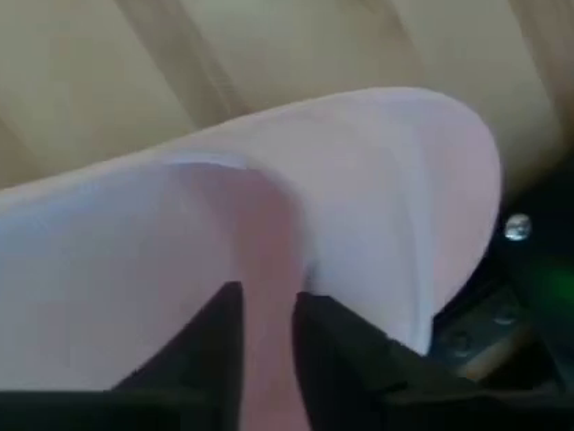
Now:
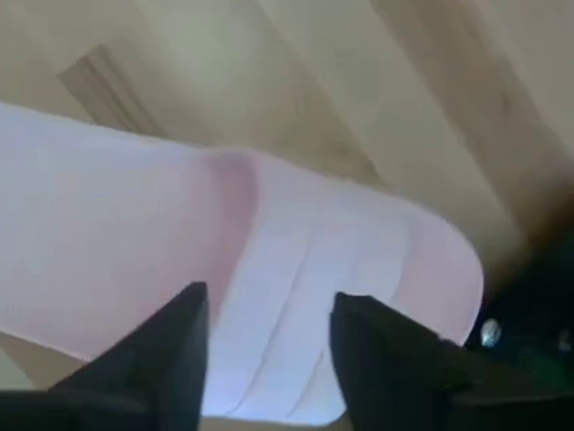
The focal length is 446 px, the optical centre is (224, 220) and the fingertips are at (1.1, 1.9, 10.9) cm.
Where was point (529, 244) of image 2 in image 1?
[566, 141]
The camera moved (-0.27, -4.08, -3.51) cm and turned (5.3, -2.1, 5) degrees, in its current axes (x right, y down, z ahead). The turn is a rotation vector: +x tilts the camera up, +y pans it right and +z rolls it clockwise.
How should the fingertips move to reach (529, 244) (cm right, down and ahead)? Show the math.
Same point in image 1: (566, 141)
Lens distortion: small
With the camera's turn undone = (566, 141) rotated by (-5.3, 2.1, -5) degrees = (581, 151)
Shift in y = 151 - 244 = -93 px
Pixels from centre = 151 - 220 = -69 px
Depth = (focal length × move down - pixels from centre × move ahead) / shift = (446 × (-4.08) - (-69) × (-3.51)) / (-93) = (-1819.68 - 242.19) / (-93) = -2061.87 / (-93) = 22.2 cm
Right of the camera ≈ 15.4 cm
Down from the camera ≈ 1.2 cm
From the fingertips = (right, down, depth) - fingertips = (15.4, 1.2, 22.2) - (1.1, 1.9, 10.9) = (14.3, -0.7, 11.3) cm
Between the fingers? no
